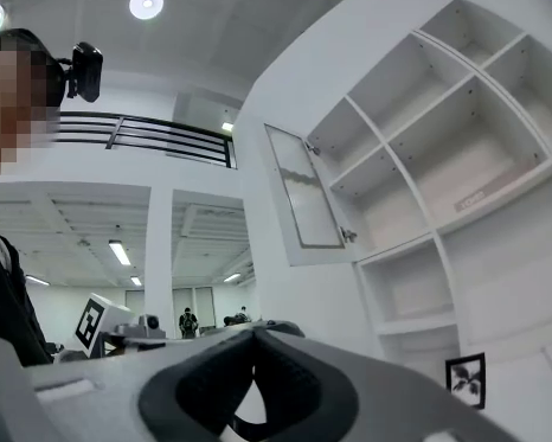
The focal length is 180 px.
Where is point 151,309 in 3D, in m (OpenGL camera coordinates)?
(-0.926, -0.652, -1.036)

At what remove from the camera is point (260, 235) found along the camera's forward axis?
5.380 ft

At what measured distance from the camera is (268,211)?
1.56 m

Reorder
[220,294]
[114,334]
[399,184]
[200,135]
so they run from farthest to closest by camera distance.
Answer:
1. [220,294]
2. [200,135]
3. [399,184]
4. [114,334]

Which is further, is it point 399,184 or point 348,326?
point 348,326

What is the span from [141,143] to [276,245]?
6.926ft

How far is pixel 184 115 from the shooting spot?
3465 millimetres

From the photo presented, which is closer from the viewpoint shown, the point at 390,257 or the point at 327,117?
the point at 390,257

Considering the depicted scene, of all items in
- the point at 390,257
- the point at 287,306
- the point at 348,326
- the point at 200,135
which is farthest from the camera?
the point at 200,135

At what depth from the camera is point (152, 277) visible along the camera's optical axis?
1.16 metres

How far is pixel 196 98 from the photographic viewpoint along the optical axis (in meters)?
3.26

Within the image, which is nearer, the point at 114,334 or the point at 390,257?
the point at 114,334

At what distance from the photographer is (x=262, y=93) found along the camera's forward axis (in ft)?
6.20

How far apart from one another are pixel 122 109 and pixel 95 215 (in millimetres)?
1777

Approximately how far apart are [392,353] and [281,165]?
0.81m

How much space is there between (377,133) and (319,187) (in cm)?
29.3

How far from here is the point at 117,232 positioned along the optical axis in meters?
2.27

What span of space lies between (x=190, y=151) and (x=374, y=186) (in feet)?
7.70

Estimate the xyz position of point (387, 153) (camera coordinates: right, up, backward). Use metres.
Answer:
(0.410, 0.251, -0.601)

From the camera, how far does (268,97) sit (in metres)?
1.76

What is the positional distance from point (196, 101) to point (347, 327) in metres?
4.51

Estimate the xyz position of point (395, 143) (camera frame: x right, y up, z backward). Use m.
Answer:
(0.421, 0.276, -0.568)

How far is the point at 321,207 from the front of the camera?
0.65 m
